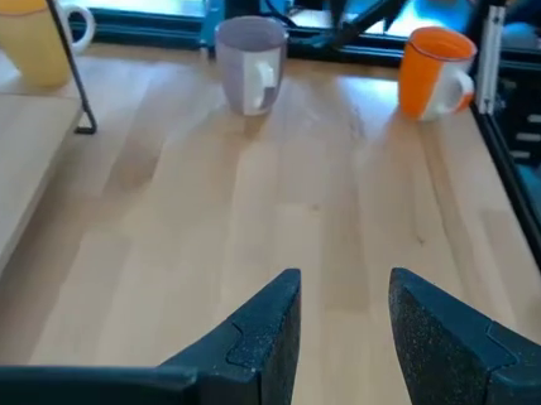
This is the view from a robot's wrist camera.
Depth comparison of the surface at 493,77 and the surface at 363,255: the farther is the surface at 493,77.
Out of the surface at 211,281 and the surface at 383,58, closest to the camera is the surface at 211,281.
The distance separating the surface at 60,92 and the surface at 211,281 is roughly 36.6 cm.
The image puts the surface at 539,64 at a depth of 64.4 cm.
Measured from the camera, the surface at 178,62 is 63.7 cm away.
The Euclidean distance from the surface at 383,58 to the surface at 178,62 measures 32.0 cm.
